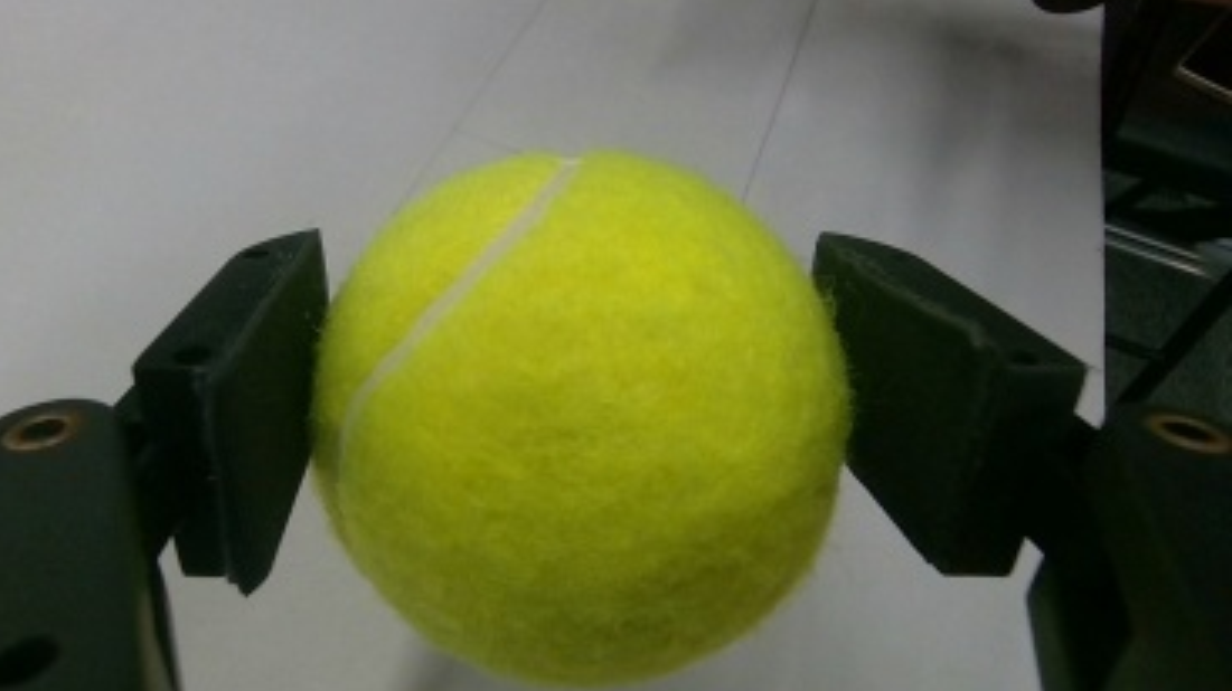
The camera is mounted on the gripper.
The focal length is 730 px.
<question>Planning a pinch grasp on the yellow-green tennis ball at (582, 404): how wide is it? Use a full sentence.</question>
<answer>The physical width of the yellow-green tennis ball at (582, 404) comes out to 67 millimetres.</answer>
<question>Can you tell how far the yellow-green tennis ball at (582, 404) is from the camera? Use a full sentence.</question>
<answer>The distance from the camera to the yellow-green tennis ball at (582, 404) is 79 millimetres.</answer>
